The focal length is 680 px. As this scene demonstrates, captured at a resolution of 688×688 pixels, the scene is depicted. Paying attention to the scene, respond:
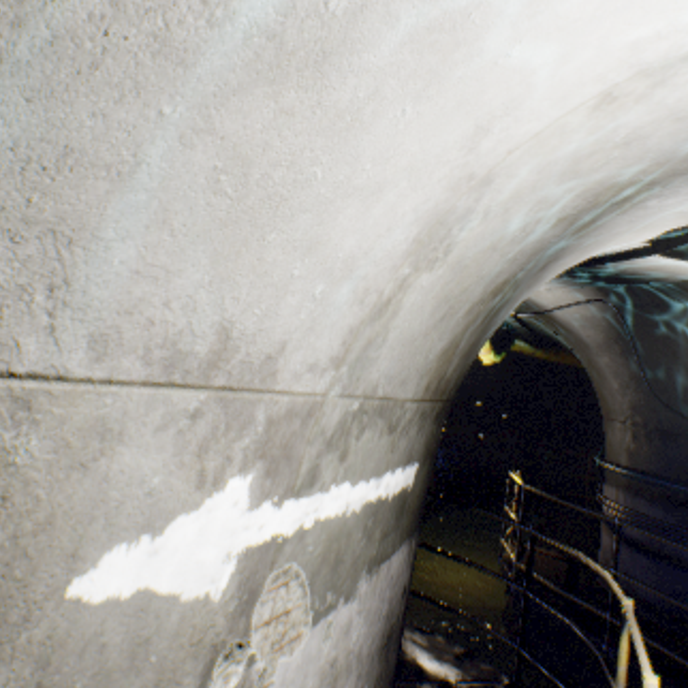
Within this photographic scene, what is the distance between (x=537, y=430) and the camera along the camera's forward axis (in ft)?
68.5

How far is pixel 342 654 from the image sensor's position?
3.68 meters

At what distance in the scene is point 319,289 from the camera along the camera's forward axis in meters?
2.19

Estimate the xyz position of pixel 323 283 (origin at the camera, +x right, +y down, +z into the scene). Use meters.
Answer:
(-0.06, -0.21, 2.18)

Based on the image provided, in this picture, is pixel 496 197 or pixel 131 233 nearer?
pixel 131 233

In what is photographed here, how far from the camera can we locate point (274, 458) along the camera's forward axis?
247 centimetres

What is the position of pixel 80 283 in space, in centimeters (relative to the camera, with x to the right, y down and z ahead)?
(-50, -13, 134)

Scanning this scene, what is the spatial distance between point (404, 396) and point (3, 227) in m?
2.67

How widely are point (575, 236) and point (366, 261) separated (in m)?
2.37

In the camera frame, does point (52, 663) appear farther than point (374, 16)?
Yes

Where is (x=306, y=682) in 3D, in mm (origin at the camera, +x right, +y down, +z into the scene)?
(-139, 1390, 3277)

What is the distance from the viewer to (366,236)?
7.24 feet

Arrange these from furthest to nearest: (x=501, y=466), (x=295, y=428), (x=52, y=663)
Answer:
(x=501, y=466) → (x=295, y=428) → (x=52, y=663)

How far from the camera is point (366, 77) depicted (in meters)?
1.57

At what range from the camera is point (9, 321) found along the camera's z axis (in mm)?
1259

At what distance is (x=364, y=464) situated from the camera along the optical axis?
133 inches

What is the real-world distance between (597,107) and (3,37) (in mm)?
2189

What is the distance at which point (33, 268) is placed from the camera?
1.23 m

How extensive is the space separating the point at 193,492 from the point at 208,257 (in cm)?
75

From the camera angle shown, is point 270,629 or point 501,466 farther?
point 501,466

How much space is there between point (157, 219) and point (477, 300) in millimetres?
2655

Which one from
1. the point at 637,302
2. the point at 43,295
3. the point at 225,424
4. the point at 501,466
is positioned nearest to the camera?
the point at 43,295

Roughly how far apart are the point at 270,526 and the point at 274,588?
299mm
